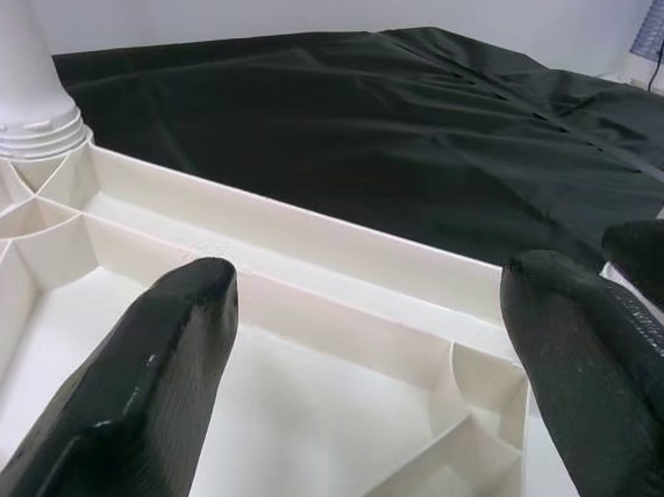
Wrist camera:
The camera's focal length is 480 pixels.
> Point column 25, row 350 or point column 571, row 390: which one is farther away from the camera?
point column 25, row 350
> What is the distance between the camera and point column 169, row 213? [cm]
24.5
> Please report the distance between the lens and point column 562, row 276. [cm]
8.1
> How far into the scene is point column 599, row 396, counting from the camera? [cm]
6.8
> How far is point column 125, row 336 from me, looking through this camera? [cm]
6.7
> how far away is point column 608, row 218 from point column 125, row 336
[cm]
35.1
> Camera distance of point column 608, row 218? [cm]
33.4
